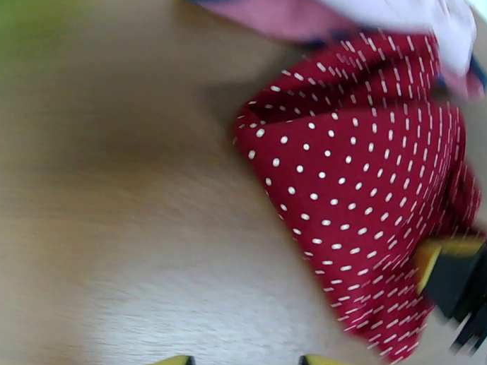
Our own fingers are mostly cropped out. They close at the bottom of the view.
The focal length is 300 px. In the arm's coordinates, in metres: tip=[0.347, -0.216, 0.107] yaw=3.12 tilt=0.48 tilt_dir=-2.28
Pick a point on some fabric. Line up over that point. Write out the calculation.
Fabric: pixel (288, 17)
Where the gripper would land: (204, 277)
Offset right in the image ~ 0.049 m
Offset up in the image ~ 0.171 m
Image right, in the arm's axes = (cos(yaw), sin(yaw)) = (cos(3.12), sin(3.12)) = (-1.000, 0.022)
Image up, in the arm's axes = (-sin(yaw), cos(yaw)) = (-0.022, -1.000)
Move = offset right * image right + offset up * image up = 0.049 * (-1.000, 0.022) + 0.171 * (-0.022, -1.000) = (-0.053, -0.170) m
Target = tip + move = (0.347, -0.216) + (-0.053, -0.170) = (0.294, -0.386) m
Length of the move = sqrt((-0.053)**2 + (-0.170)**2) = 0.178 m
Lined up to begin with (within 0.02 m)? 0.178 >= 0.02, so no
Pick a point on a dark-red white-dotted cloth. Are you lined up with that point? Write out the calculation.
Dark-red white-dotted cloth: pixel (355, 157)
Where the gripper would land: (204, 277)
Offset right in the image ~ 0.081 m
Offset up in the image ~ 0.074 m
Image right, in the arm's axes = (cos(yaw), sin(yaw)) = (cos(3.12), sin(3.12)) = (-1.000, 0.022)
Image up, in the arm's axes = (-sin(yaw), cos(yaw)) = (-0.022, -1.000)
Move = offset right * image right + offset up * image up = 0.081 * (-1.000, 0.022) + 0.074 * (-0.022, -1.000) = (-0.083, -0.072) m
Target = tip + move = (0.347, -0.216) + (-0.083, -0.072) = (0.264, -0.288) m
Length of the move = sqrt((-0.083)**2 + (-0.072)**2) = 0.110 m
Lined up (within 0.02 m)? 0.110 >= 0.02, so no
